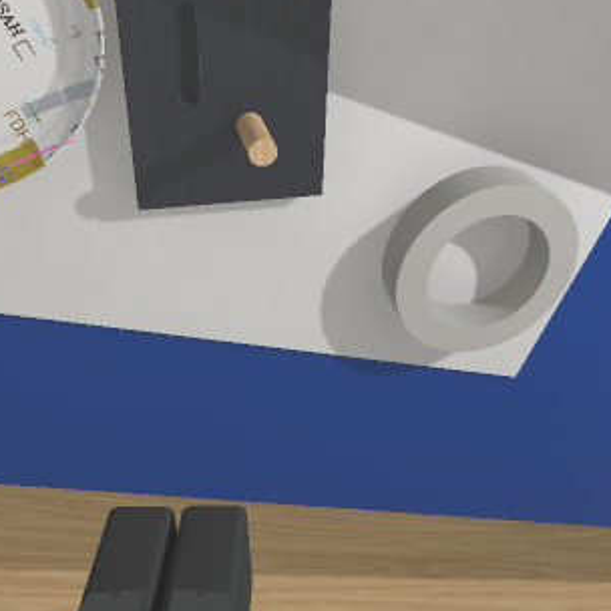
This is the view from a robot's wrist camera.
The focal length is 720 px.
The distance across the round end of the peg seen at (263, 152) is 1.2 cm.
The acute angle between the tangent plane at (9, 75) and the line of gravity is 90 degrees.
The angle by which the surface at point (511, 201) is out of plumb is 90 degrees.
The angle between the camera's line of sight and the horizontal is 52 degrees.
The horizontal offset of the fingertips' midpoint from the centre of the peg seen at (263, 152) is 6.2 cm.
